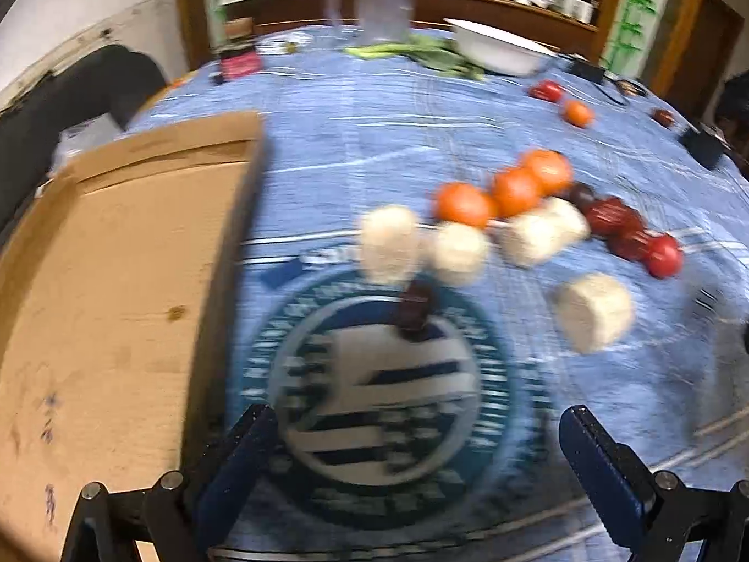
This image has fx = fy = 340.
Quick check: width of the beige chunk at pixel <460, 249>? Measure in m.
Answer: 0.026 meters
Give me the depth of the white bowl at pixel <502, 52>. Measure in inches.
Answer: 12.4 inches
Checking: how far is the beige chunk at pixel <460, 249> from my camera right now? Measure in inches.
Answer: 6.0 inches
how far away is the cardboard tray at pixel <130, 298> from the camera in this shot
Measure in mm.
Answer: 135 millimeters
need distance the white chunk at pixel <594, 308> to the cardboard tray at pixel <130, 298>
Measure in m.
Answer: 0.234 meters
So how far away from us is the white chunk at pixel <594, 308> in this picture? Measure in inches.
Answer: 5.2 inches
